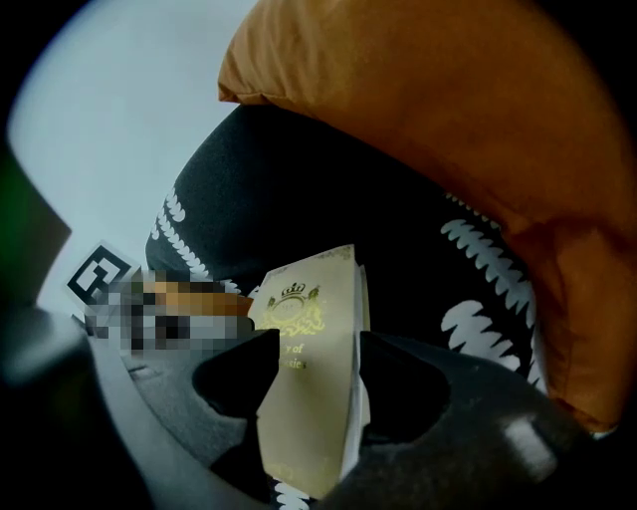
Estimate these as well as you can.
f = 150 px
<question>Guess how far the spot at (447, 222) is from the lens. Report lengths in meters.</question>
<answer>About 0.164 m.</answer>
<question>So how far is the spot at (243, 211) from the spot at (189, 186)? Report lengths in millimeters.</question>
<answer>About 123 mm.</answer>
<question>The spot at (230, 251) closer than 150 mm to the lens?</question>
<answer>No.</answer>
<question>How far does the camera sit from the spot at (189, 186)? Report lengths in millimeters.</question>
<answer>About 205 mm.</answer>
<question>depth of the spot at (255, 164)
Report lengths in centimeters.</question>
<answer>About 18.4 cm.</answer>
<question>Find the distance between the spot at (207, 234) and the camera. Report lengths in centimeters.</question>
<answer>About 24.1 cm.</answer>
